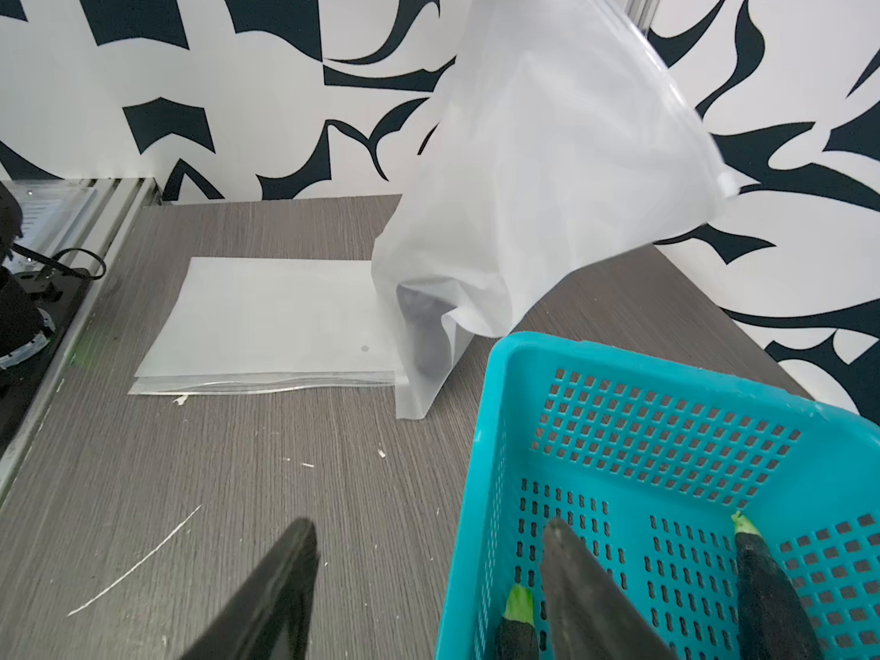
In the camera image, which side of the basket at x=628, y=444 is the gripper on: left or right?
Left.

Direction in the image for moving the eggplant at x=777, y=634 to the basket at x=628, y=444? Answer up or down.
Up.

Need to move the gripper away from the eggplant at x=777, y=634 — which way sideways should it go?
Left.

